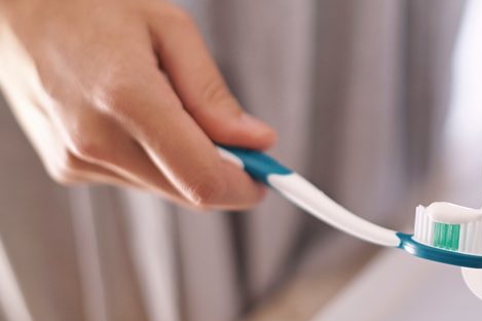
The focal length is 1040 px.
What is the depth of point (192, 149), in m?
0.38
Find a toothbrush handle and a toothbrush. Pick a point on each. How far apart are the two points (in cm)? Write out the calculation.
Toothbrush handle: pixel (308, 197), depth ≈ 38.3 cm
Toothbrush: pixel (430, 221), depth ≈ 34.9 cm
Difference across the image ≈ 4.3 cm
Depth difference = 38.3 - 34.9 = 3.4 cm
Straight-line distance = √(difference across the image² + depth difference²) = √(4.3² + 3.4²) = 5.5 cm
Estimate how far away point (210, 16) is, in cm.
52.7
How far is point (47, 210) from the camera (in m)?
0.53
